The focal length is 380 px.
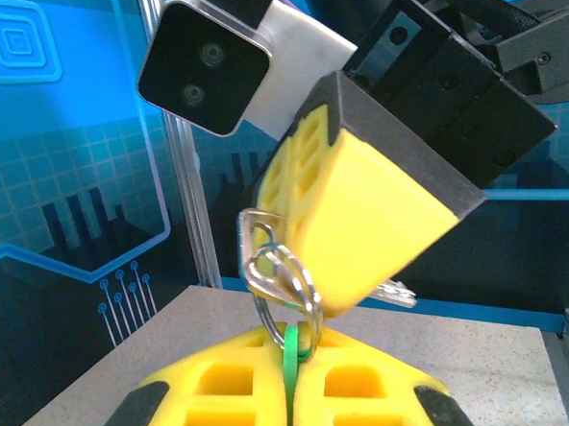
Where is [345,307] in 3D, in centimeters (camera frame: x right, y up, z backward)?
(1.3, -2.0, -7.9)

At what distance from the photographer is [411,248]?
8.0cm

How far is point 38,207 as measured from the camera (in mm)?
571

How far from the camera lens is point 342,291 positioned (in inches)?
3.08

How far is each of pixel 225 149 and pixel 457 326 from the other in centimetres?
55.9

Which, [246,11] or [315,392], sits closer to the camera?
[315,392]

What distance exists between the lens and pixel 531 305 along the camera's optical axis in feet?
2.147

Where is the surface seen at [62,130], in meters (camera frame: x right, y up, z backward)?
(-0.360, 0.135, -0.600)

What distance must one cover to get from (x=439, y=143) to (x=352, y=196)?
0.063 meters

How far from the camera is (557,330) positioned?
0.616 m

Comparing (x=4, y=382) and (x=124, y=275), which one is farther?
(x=124, y=275)

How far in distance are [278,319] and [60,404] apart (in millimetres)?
375

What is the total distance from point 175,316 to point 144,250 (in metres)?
0.149

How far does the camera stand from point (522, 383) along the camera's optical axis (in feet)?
1.651

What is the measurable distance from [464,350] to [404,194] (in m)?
0.594

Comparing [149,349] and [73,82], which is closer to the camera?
[73,82]

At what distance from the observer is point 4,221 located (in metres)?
0.528

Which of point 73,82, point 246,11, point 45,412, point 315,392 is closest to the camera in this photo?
point 315,392

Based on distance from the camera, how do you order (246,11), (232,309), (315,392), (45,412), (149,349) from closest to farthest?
(315,392) < (246,11) < (45,412) < (149,349) < (232,309)

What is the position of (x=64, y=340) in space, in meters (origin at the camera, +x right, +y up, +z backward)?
(-0.361, -0.209, -0.612)

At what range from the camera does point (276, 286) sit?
77mm

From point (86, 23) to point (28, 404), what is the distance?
0.617m

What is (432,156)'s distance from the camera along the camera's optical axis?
0.105 m
